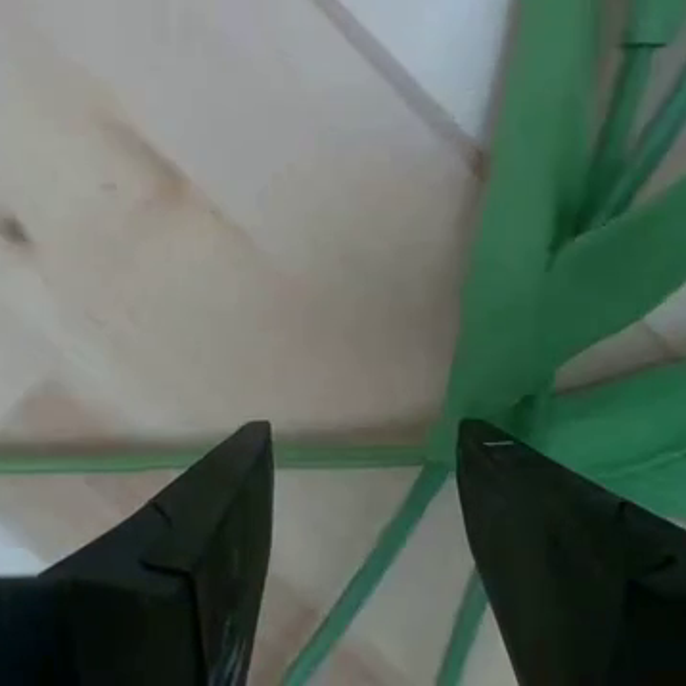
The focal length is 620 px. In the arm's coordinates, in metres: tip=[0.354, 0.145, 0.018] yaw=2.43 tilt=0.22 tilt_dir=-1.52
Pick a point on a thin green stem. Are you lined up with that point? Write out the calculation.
Thin green stem: at (424, 487)
Where the gripper would land: (375, 413)
Error right in the picture ≈ 0.012 m
Error up in the picture ≈ -0.016 m
Picture right, in the arm's axes = (cos(yaw), sin(yaw)) = (cos(2.43), sin(2.43)) = (-0.757, 0.653)
Picture up, in the arm's axes = (-sin(yaw), cos(yaw)) = (-0.653, -0.757)
Move = error right × picture right + error up × picture up = 0.012 × (-0.757, 0.653) + (-0.016) × (-0.653, -0.757) = (0.001, 0.020) m
New position = tip + move = (0.354, 0.145) + (0.001, 0.020) = (0.355, 0.165) m
Length of the move = √(0.001² + 0.020²) = 0.02002 m
Lined up (within 0.02 m)? 0.02002 ≥ 0.02, so no
